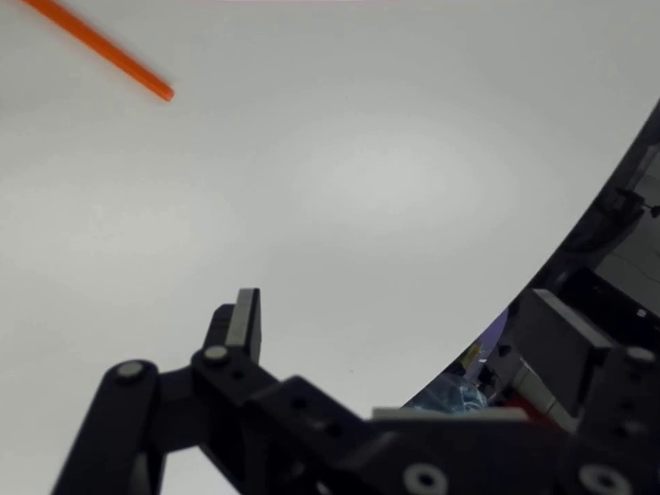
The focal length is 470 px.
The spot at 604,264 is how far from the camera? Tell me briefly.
Approximately 254.8 cm.
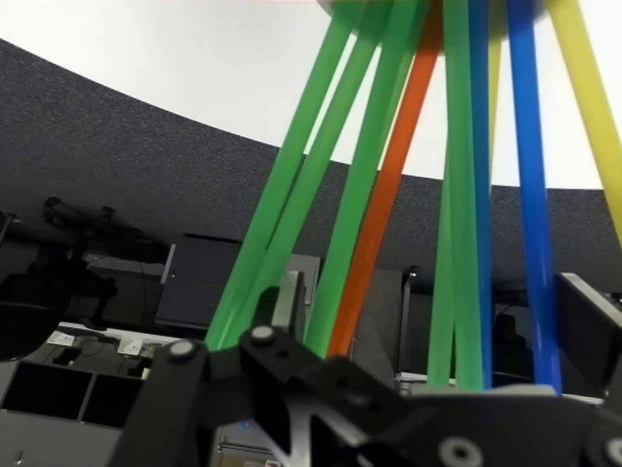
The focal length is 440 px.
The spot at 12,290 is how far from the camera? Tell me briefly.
Approximately 268.1 cm.
